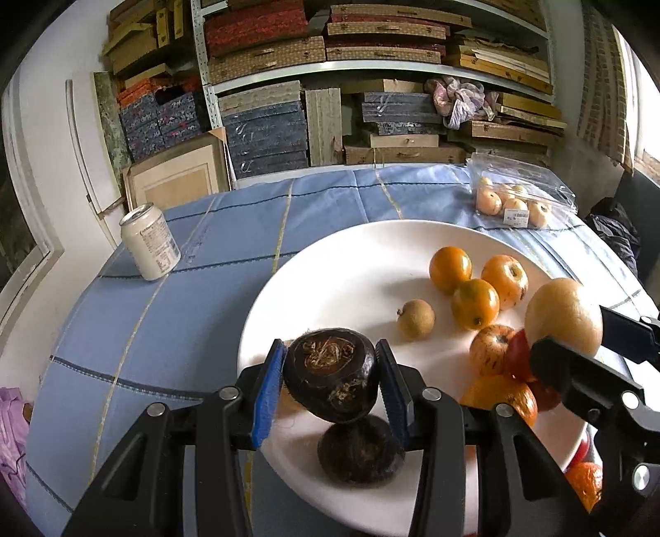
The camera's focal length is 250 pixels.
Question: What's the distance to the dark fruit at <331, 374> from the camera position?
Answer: 4.0 in

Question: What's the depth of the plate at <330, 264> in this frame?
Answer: 8.8 in

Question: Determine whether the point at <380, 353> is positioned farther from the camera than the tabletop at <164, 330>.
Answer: No

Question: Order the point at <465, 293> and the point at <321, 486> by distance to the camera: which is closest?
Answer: The point at <321, 486>

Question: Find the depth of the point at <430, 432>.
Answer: 2.5 in

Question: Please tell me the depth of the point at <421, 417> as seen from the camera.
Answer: 2.8 in

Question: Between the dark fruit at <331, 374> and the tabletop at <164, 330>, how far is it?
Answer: 8.0 in

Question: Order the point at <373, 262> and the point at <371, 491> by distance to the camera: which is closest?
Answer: The point at <371, 491>

